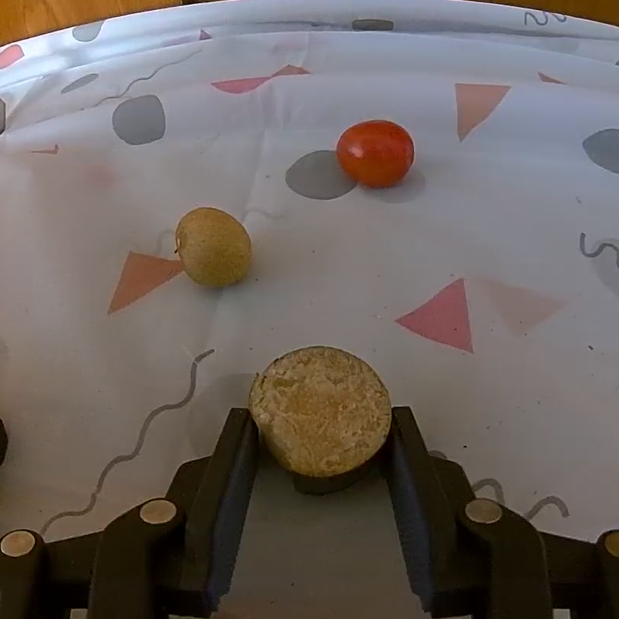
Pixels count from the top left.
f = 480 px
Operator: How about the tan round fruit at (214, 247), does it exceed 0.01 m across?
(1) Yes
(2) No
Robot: (1)
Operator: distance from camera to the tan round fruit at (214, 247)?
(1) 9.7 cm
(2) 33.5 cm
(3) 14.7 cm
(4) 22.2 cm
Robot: (3)
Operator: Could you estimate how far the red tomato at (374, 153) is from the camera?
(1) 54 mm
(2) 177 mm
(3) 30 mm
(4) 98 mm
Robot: (2)
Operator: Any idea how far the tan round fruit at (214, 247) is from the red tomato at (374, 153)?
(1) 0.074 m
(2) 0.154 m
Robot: (1)
